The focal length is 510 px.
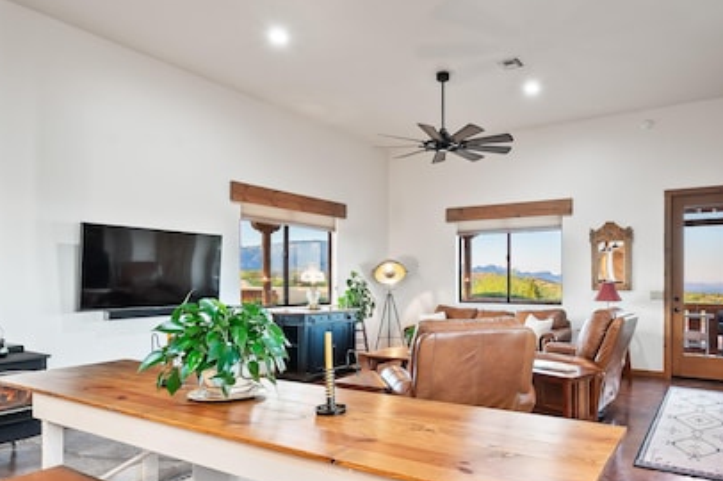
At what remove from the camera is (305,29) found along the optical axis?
449 centimetres

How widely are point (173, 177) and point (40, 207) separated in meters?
1.21

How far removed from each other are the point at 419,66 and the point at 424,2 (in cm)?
113

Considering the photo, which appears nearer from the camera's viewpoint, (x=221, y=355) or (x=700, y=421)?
(x=221, y=355)

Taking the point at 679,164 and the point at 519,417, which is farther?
the point at 679,164

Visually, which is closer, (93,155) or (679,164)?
(93,155)

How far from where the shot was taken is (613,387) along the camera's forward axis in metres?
4.08

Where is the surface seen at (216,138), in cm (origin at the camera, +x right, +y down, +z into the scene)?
(-148, -105, 580)

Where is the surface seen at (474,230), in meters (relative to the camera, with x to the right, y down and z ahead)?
(1.69, -0.13, 7.36)

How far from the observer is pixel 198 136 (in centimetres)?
562

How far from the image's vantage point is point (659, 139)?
5.84 metres

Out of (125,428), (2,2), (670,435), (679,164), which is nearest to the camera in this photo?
(125,428)

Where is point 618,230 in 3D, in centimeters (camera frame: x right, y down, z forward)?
(323, -12, 601)

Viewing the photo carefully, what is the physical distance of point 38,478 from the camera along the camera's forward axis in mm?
2123

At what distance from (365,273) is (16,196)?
4.34 m

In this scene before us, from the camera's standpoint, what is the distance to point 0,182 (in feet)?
14.0

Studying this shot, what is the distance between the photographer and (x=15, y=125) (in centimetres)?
439

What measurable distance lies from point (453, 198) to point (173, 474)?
5.43 m

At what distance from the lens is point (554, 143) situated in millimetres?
6648

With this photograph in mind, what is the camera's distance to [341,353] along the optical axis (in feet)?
21.8

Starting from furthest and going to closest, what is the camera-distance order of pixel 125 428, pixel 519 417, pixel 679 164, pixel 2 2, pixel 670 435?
pixel 679 164
pixel 2 2
pixel 670 435
pixel 125 428
pixel 519 417

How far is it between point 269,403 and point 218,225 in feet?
13.2

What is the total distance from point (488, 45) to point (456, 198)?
3.19m
